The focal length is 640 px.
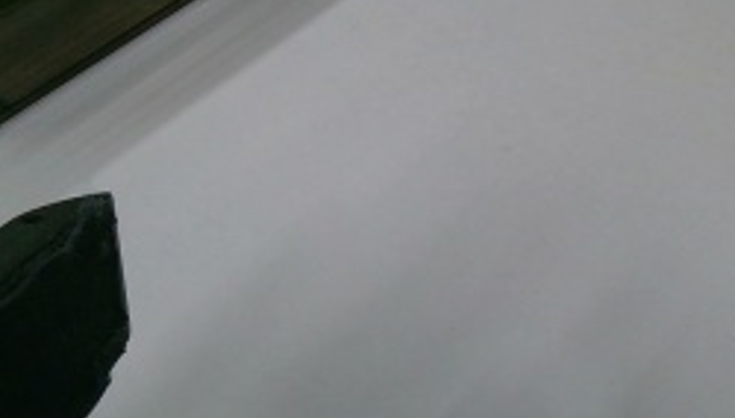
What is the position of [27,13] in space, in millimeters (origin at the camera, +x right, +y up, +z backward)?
(-107, 62, -204)

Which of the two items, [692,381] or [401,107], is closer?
[692,381]

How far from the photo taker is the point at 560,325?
153mm

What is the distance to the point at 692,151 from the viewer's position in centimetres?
17.7

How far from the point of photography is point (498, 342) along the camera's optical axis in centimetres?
15.3

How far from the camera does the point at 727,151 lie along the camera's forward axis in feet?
0.575

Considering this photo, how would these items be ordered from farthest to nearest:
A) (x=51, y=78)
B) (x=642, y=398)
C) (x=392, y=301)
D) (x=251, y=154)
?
1. (x=51, y=78)
2. (x=251, y=154)
3. (x=392, y=301)
4. (x=642, y=398)

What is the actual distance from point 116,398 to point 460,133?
117mm

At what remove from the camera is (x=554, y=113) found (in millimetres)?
191

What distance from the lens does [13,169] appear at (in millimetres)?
206

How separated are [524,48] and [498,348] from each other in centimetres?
10.4

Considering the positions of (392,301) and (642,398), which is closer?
(642,398)

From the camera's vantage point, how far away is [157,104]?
214 mm

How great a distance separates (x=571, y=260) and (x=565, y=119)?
0.048 meters

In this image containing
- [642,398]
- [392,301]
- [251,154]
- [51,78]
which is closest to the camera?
[642,398]

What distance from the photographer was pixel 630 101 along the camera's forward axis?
0.621 ft

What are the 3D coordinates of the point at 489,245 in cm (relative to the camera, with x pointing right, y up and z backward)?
(3.2, -1.0, -16.8)

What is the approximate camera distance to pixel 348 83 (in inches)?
8.20

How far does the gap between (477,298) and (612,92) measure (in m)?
0.081

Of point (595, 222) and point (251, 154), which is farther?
point (251, 154)

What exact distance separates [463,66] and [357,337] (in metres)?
0.097

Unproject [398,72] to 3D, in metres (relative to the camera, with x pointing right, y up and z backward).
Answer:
(0.010, 0.045, -0.208)

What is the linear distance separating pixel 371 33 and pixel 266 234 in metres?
0.084
